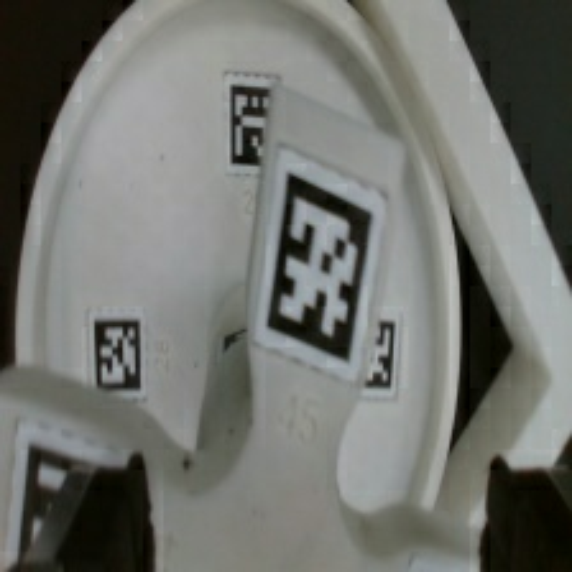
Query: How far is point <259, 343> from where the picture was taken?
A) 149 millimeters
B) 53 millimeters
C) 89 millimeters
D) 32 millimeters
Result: C) 89 millimeters
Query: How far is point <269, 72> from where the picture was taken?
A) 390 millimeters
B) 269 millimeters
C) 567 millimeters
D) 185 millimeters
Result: D) 185 millimeters
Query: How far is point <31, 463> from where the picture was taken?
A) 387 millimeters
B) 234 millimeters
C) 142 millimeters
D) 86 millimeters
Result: D) 86 millimeters
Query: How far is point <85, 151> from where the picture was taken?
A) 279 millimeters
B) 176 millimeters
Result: B) 176 millimeters
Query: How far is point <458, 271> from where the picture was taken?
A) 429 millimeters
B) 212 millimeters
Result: B) 212 millimeters
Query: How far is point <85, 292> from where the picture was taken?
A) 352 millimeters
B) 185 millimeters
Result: B) 185 millimeters
